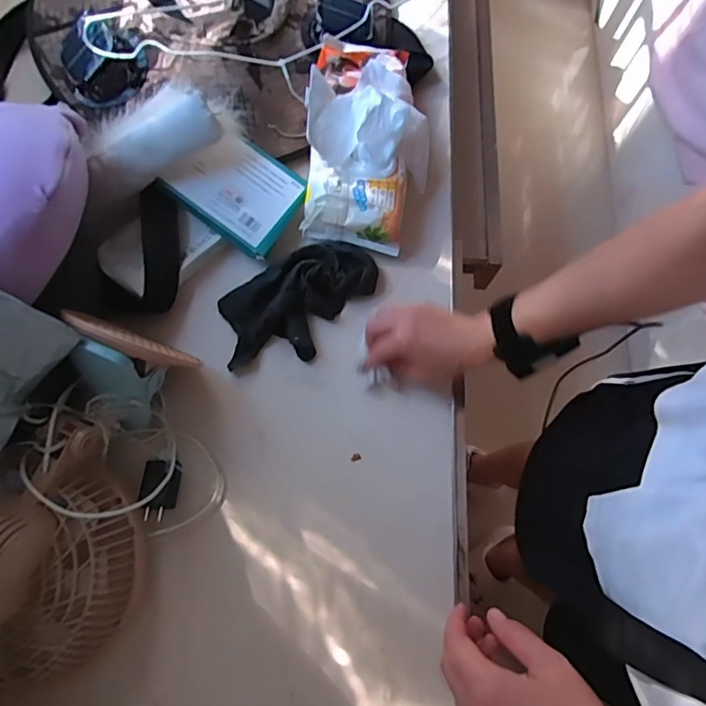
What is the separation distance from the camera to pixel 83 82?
595 mm

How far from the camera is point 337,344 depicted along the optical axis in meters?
0.574

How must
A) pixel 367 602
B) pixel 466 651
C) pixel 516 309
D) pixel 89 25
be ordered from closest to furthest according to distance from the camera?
pixel 466 651 → pixel 516 309 → pixel 367 602 → pixel 89 25

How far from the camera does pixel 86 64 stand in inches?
22.85

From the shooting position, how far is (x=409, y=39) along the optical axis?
0.700 metres

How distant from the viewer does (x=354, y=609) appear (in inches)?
19.44

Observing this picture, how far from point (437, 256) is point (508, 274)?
1364 mm

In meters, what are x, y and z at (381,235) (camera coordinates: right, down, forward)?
(0.032, -0.131, 0.574)

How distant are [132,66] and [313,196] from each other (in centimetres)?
27.0

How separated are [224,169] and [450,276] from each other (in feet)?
0.928

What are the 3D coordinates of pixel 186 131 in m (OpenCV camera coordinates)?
(-0.166, -0.220, 0.514)

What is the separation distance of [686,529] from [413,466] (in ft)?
0.914

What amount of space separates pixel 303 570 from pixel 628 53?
5.614 ft

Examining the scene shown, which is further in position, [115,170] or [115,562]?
[115,170]

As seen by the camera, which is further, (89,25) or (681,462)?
(89,25)

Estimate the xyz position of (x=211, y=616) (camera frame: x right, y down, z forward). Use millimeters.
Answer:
(-135, 250, 490)

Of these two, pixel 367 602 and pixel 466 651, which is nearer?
pixel 466 651

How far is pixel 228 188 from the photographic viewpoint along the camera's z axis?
0.576m

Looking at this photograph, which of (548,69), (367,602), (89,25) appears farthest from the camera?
(548,69)

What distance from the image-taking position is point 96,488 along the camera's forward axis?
1.538ft

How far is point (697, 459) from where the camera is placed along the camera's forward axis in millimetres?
325

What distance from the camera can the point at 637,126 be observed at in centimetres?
130.2

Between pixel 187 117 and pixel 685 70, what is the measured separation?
3.527 feet
